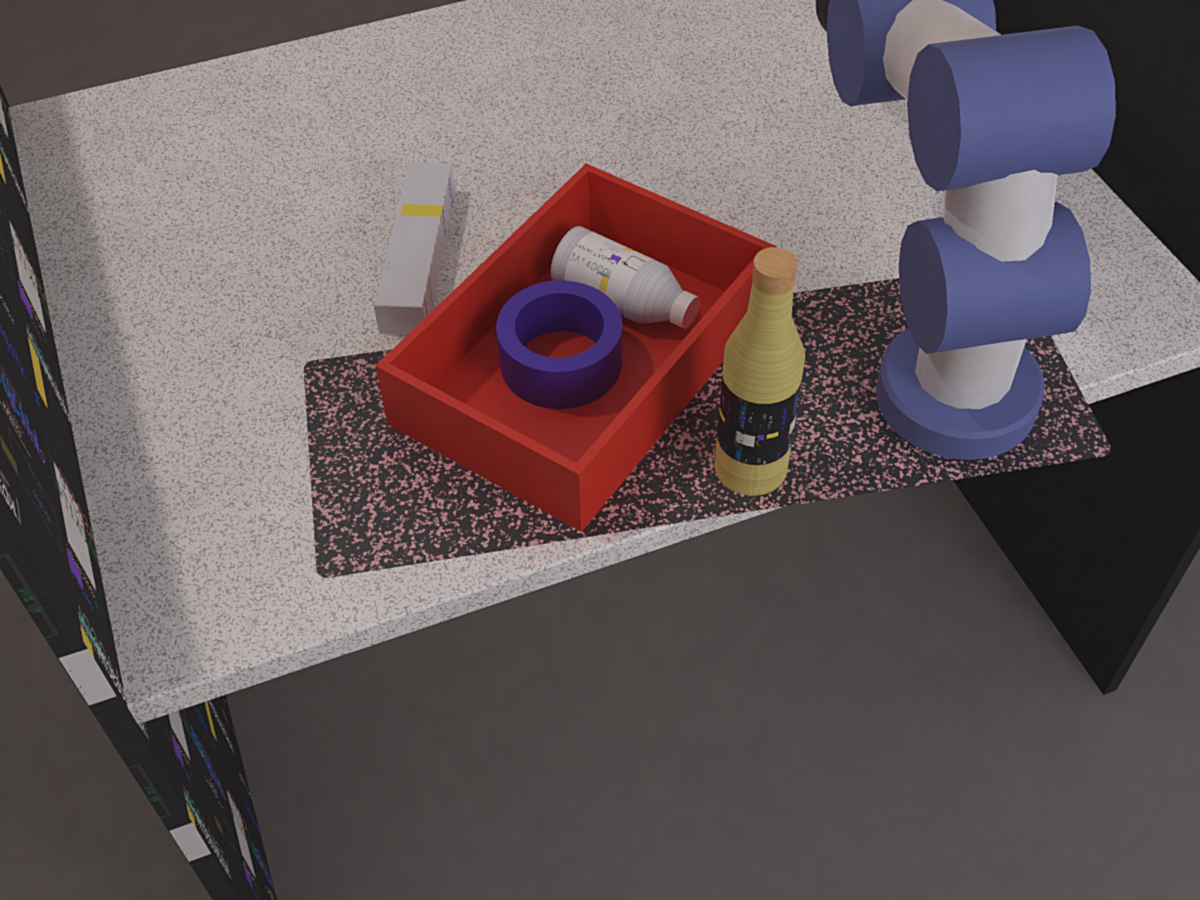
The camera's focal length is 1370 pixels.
Input: In this picture, how far from the camera is the box at pixel (415, 247) (inches)? Just the number.
Output: 49.0
Input: Distance from camera: which is greater, pixel (55, 5) or the bottle at pixel (761, 382)?
Output: pixel (55, 5)
Input: How far apart are pixel (55, 5) and the bottle at pixel (761, 382) in real space, point to point (inches)? Just the number.
Output: 91.0
Input: What distance is pixel (1044, 265) from the camera at (inches)? Just the number.
Output: 39.6
Input: Check whether the distance from the camera to pixel (375, 316) exceeds 40 in. Write 1 for yes and 0 for no.
Output: 1
